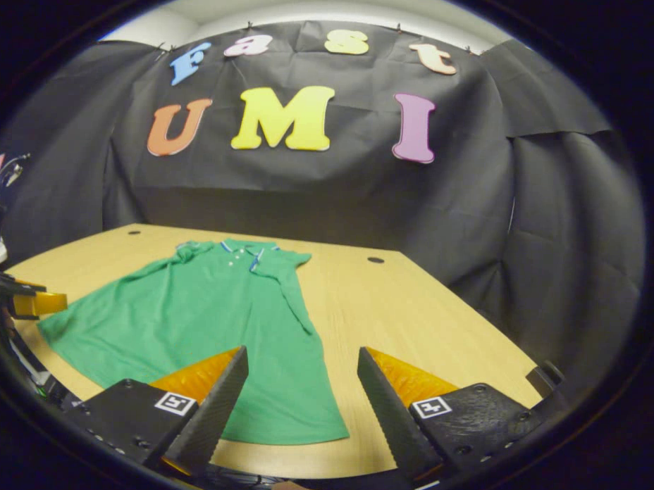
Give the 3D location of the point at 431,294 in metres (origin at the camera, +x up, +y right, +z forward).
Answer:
(-0.121, 0.234, 0.454)

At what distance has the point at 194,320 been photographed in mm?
253

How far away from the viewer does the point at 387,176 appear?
2.345 ft

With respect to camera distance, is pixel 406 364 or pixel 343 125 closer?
pixel 406 364

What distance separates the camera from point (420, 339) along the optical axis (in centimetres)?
28.8

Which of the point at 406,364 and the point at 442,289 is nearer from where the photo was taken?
the point at 406,364

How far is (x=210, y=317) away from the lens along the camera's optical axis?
268mm

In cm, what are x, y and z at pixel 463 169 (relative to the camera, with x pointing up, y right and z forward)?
(31.8, 50.6, 67.9)

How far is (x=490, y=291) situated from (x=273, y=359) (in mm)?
820

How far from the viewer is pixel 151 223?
74.5 cm

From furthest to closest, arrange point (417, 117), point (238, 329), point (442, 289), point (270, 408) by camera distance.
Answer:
point (417, 117)
point (442, 289)
point (238, 329)
point (270, 408)

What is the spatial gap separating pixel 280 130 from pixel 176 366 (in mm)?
795

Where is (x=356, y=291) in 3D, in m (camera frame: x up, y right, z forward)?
(-0.104, 0.060, 0.434)

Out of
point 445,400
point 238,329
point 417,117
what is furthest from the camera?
point 417,117

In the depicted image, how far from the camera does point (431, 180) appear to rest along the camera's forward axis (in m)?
0.71

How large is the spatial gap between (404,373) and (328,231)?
71.2 centimetres

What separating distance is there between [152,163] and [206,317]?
85.4 centimetres

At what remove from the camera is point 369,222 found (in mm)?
786

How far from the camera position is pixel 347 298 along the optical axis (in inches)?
15.79

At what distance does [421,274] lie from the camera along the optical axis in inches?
22.97

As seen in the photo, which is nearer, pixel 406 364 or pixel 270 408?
pixel 406 364

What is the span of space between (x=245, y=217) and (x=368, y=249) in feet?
1.52

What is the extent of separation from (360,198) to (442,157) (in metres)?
0.36
